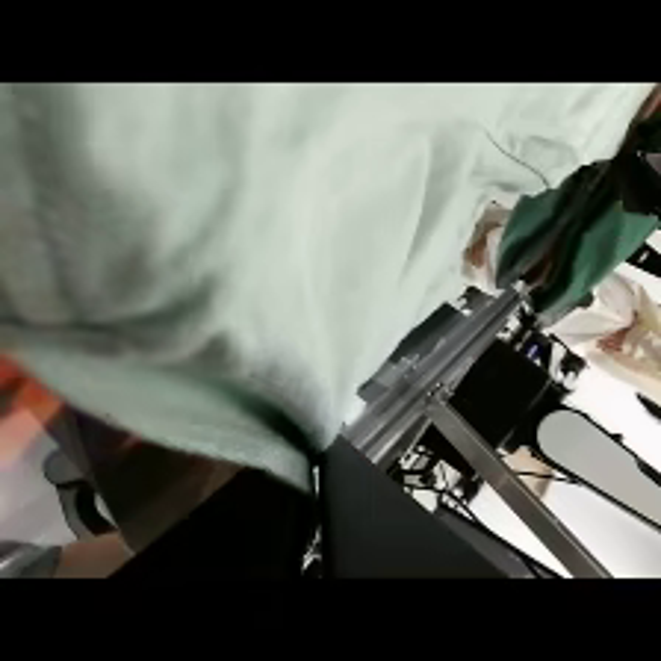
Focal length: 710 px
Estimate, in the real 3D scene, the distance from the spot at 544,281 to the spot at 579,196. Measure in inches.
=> Estimated: 6.1 inches.
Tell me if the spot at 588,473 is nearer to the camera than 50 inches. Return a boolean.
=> True
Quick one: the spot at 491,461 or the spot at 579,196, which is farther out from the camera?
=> The spot at 579,196 is deeper.
